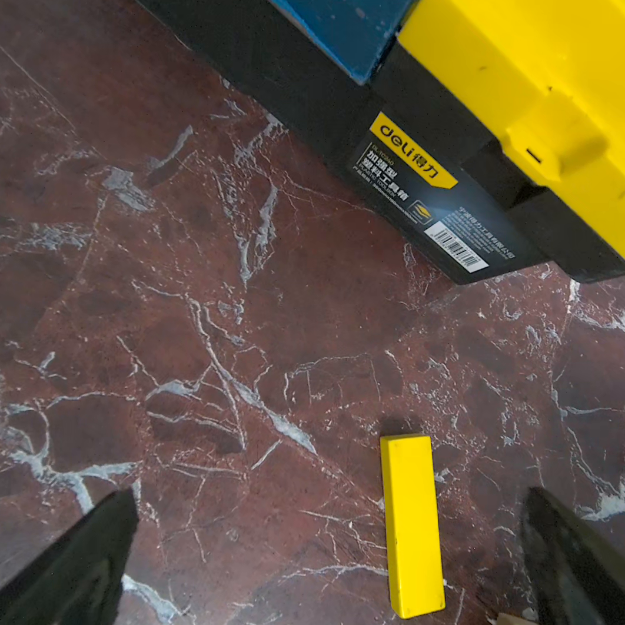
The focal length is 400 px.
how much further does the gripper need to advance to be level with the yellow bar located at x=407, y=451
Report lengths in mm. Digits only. 112
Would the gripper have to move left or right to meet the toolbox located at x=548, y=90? right
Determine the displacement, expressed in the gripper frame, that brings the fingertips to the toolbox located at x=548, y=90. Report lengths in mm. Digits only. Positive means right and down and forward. 77, -82, 89
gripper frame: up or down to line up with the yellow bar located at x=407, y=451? down
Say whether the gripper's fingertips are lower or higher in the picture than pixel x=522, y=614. higher
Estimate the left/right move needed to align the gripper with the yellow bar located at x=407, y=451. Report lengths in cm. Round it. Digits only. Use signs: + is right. 5
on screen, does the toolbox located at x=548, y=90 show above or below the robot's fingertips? above
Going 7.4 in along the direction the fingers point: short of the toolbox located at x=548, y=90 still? no
